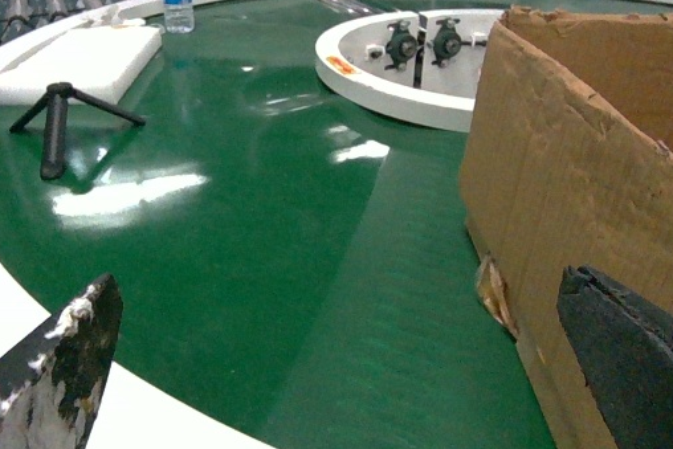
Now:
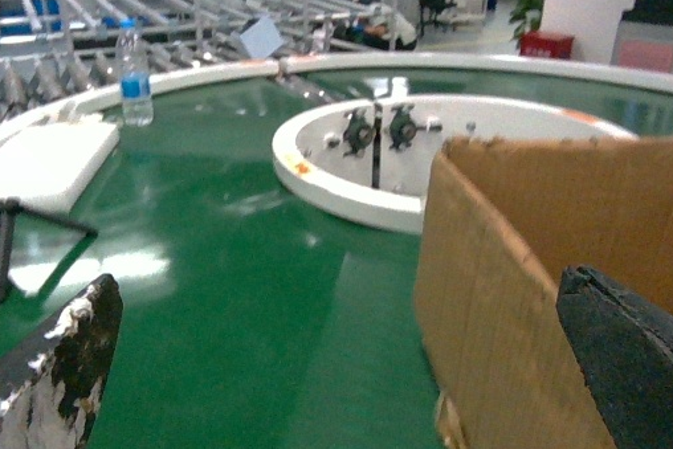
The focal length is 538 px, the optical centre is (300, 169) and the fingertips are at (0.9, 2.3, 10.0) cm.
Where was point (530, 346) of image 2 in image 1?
[588, 181]
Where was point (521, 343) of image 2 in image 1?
[578, 181]
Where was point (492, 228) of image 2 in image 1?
[553, 78]
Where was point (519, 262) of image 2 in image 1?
[584, 101]
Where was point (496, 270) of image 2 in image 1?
[555, 119]
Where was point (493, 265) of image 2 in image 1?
[552, 114]
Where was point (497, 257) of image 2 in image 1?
[558, 105]
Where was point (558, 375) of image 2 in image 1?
[619, 197]
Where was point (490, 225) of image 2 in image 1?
[552, 76]
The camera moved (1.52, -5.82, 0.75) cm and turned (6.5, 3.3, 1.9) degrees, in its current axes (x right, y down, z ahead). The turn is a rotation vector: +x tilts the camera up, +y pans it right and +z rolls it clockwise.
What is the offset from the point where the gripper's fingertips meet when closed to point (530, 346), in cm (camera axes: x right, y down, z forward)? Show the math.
Same point in image 1: (588, 181)
Lens distortion: small
With the camera's turn undone = (588, 181) rotated by (-6.5, -3.3, -1.9) degrees = (553, 232)
Shift in y = 232 - 346 = -114 px
Pixels from centre = 232 - 169 = 63 px
Depth = (focal length * move down - pixels from centre * move ahead) / shift = (538 * (-5.82) - 63 * 0.75) / (-114) = (-3131.16 - 47.25) / (-114) = -3178.41 / (-114) = 27.9 cm
Right of the camera = (x - centre x) * depth / focal length = (530 - 300) * 27.9 / 538 = 11.9 cm
Down from the camera = (y - centre y) * depth / focal length = (346 - 169) * 27.9 / 538 = 9.2 cm
From the fingertips = (right, down, depth) - fingertips = (11.9, 9.2, 27.9) - (0.9, 2.3, 10.0) = (11.0, 6.9, 17.9) cm
If I closed now, would that point be between the fingertips? no
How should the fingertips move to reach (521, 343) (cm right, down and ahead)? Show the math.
Same point in image 1: (578, 181)
Lens distortion: small
With the camera's turn undone = (578, 181) rotated by (-6.5, -3.3, -1.9) degrees = (543, 233)
Shift in y = 233 - 343 = -110 px
Pixels from centre = 233 - 169 = 64 px
Depth = (focal length * move down - pixels from centre * move ahead) / shift = (538 * (-5.82) - 64 * 0.75) / (-110) = (-3131.16 - 48) / (-110) = -3179.16 / (-110) = 28.9 cm
Right of the camera ~ 11.9 cm
Down from the camera ~ 9.5 cm
From the fingertips = (right, down, depth) - fingertips = (11.9, 9.5, 28.9) - (0.9, 2.3, 10.0) = (11.0, 7.2, 18.9) cm
If I closed now, would that point be between the fingertips? no
